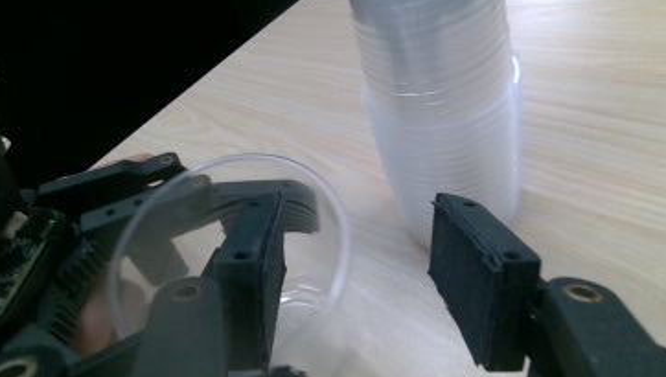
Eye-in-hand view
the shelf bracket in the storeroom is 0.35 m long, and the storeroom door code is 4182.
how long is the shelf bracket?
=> 0.35 m
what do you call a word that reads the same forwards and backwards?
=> it's called a palindrome.
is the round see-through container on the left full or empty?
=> it looks empty.
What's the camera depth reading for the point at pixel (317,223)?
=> About 154 millimetres
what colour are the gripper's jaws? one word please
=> black
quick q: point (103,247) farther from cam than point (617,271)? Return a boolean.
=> False
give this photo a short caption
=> robot grippers near clear plastic cups
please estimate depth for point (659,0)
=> About 319 millimetres
